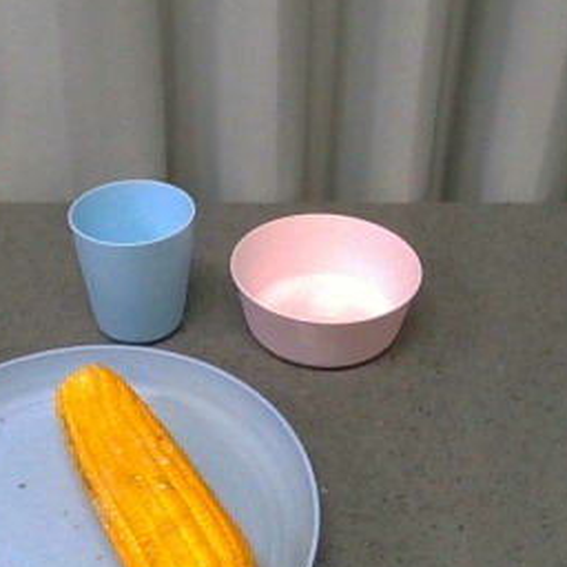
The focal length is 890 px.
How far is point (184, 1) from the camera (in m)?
0.661
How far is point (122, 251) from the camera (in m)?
0.513
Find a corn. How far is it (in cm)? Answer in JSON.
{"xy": [187, 559], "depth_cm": 36.1}
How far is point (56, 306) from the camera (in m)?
0.596
